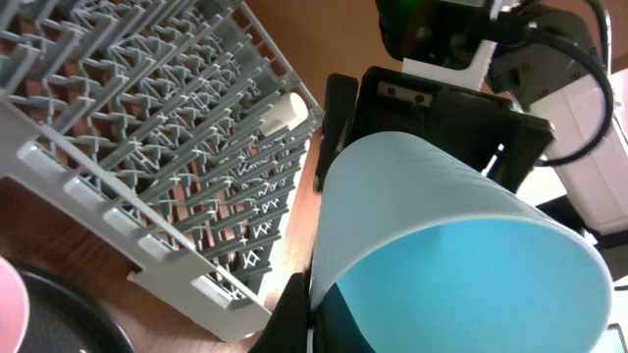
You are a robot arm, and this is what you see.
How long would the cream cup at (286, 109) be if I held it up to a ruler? 100 millimeters
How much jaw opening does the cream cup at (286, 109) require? 57 millimeters
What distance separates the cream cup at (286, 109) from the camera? 600 millimeters
